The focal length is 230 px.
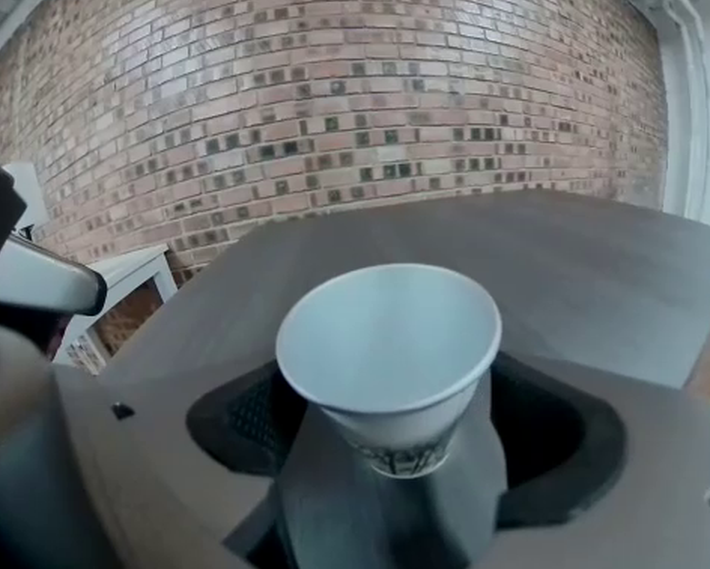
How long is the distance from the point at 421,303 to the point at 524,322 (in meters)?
0.13

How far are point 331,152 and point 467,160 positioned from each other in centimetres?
49.7

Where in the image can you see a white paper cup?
[388,345]

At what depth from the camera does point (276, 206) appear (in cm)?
73.1

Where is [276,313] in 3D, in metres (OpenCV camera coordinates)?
(-0.086, 0.033, 0.249)

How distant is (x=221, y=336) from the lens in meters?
0.23

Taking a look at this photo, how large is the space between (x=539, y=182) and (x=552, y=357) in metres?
1.06

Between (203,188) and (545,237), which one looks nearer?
(545,237)

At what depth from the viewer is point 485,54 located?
0.48 m

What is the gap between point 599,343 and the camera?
0.11 metres

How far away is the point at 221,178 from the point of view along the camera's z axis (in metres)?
0.67

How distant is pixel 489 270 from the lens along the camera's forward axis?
0.24 meters

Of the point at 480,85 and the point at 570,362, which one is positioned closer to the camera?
the point at 570,362

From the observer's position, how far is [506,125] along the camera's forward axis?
617 mm

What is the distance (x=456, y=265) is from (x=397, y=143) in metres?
0.59

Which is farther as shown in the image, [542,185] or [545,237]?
[542,185]

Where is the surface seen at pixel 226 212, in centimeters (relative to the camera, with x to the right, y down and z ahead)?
(-45.1, -22.9, 72.6)

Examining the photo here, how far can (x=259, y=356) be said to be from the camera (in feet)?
0.54
